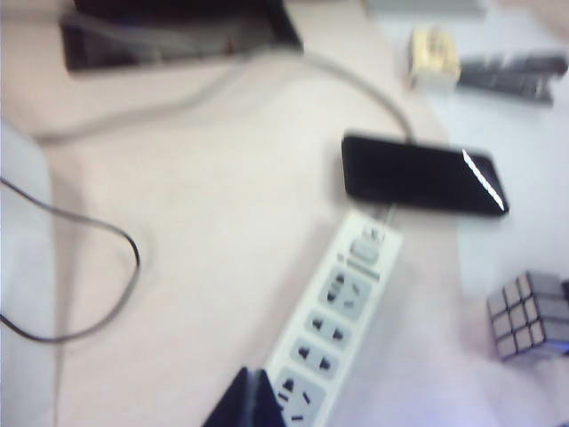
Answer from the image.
the power strip near (333, 330) z-depth = 0.298 metres
depth of the point at (389, 344) = 0.335 metres
the point at (229, 246) z-depth = 0.354 metres
